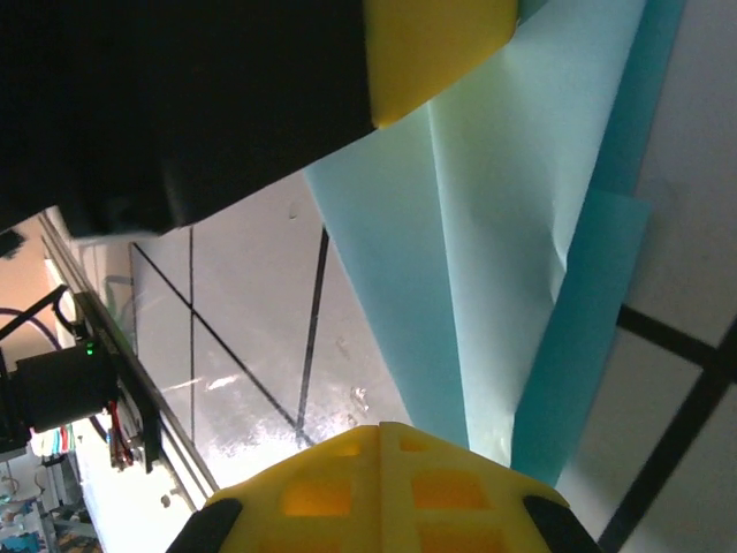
Q1. Quick one: depth of the spot at pixel (x=448, y=472)?
A1. About 7.0cm

Q2. Check which of the spot at pixel (x=568, y=212) and the spot at pixel (x=250, y=50) is farther from the camera.
A2. The spot at pixel (x=568, y=212)

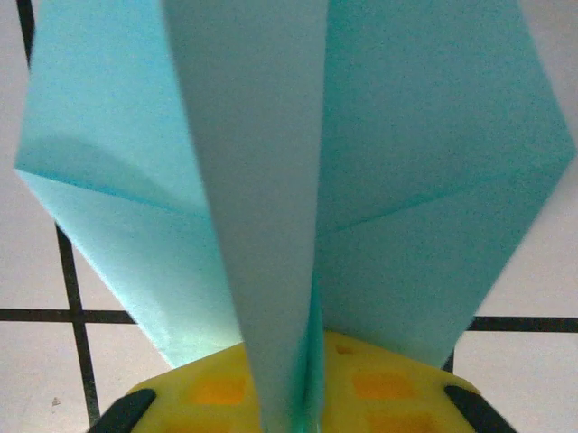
Q3. Quick one: depth of the spot at pixel (x=25, y=391)?
A3. About 10.8cm

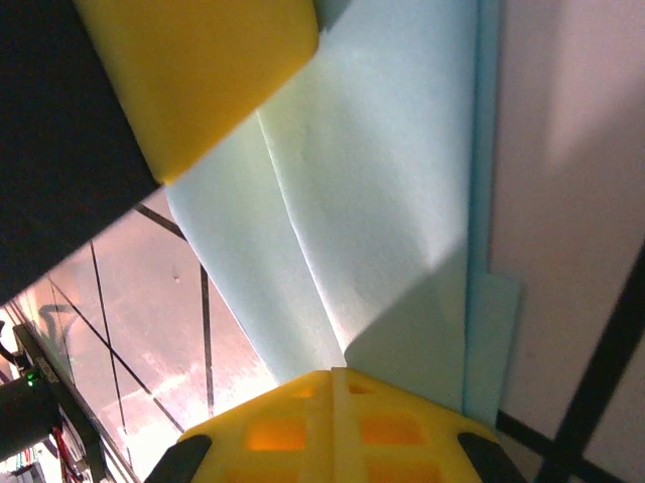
Q4. Quick one: depth of the spot at pixel (x=377, y=222)?
A4. About 7.4cm

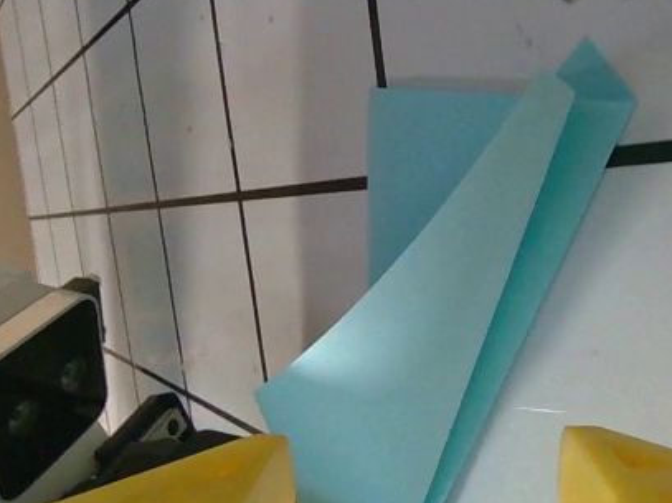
Q5. Quick one: depth of the spot at pixel (x=40, y=371)?
A5. About 17.4cm

